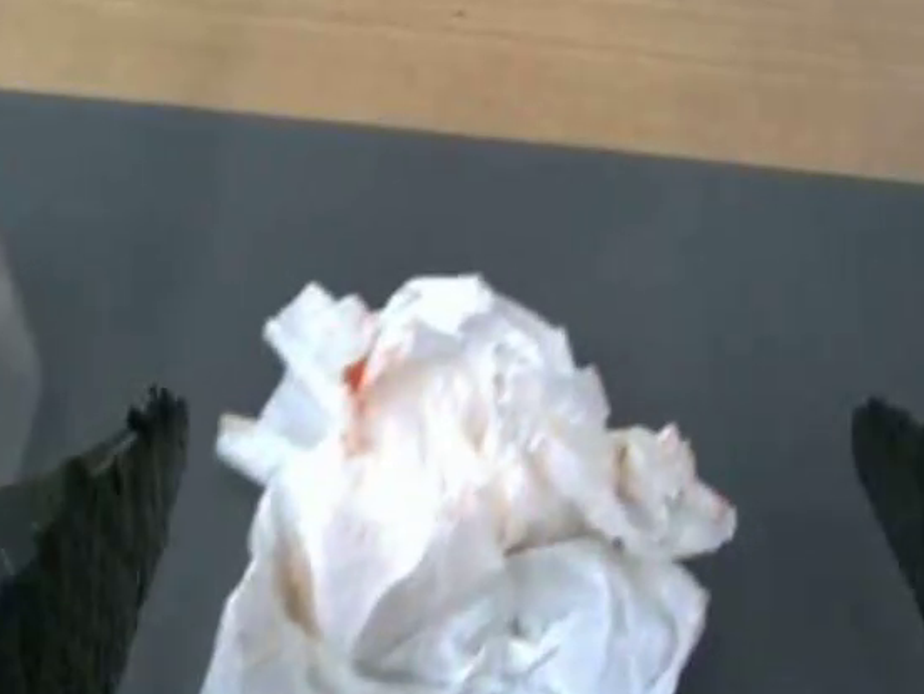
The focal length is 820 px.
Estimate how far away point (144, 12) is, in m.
0.29
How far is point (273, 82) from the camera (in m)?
0.28
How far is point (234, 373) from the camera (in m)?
0.22
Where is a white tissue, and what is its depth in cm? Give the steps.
Position in the image: (467, 614)
Endpoints: (251, 530), (700, 589)
Apparent span = sqrt((700 - 251)^2 + (589 - 530)^2) = 453 px
Physical span: about 9.6 cm
Depth = focal length * physical span / apparent span = 820 * 9.6 / 453 = 17.4 cm
